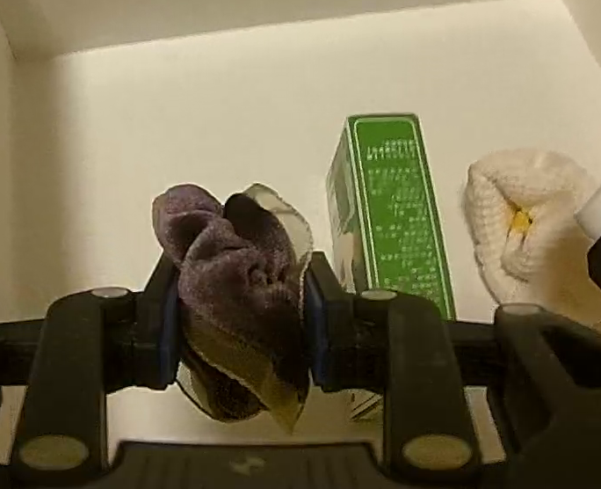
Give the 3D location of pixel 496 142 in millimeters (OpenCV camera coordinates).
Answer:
(105, -51, 335)

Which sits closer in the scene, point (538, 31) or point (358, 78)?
point (358, 78)

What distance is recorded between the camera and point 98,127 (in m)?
0.31

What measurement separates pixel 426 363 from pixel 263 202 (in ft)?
0.23

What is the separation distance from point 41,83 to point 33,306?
0.399 feet

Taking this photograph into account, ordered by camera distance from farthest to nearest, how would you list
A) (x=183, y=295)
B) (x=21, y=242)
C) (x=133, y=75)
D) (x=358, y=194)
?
(x=133, y=75), (x=21, y=242), (x=358, y=194), (x=183, y=295)

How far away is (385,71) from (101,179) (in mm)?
160

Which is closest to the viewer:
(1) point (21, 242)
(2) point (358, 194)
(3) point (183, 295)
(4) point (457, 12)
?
(3) point (183, 295)

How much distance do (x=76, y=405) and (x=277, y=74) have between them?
283 mm

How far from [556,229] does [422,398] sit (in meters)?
0.21

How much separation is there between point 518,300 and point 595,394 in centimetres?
21.5

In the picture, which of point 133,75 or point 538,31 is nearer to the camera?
point 133,75

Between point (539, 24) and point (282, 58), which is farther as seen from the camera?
point (539, 24)

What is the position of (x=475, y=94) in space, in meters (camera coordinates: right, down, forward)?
(0.097, -0.079, 0.346)

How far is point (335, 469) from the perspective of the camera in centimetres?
6.5

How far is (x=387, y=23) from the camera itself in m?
0.36

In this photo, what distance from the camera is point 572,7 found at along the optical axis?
0.37 m

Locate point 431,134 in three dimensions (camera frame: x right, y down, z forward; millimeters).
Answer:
(68, -55, 332)

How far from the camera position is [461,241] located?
0.30m

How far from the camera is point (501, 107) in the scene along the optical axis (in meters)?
0.34

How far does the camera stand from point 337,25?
0.35 m

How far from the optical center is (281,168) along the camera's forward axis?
315mm

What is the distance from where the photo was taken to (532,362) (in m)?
0.09
